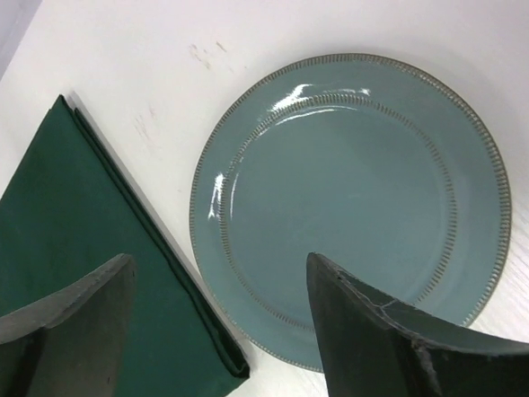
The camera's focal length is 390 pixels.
Q: Is the plate at pixel (349, 171) right of the claw? Answer in JSON.
A: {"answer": true}
Q: Is it at most 100 millimetres in a straight line from the gripper's fingertips to the green cloth at pixel (69, 219)? Answer in JSON.
A: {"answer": false}
Q: The green cloth at pixel (69, 219) is where the plate at pixel (349, 171) needs to go. Does it have to move closer to the camera or farther from the camera? Answer in JSON.
A: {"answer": "farther"}
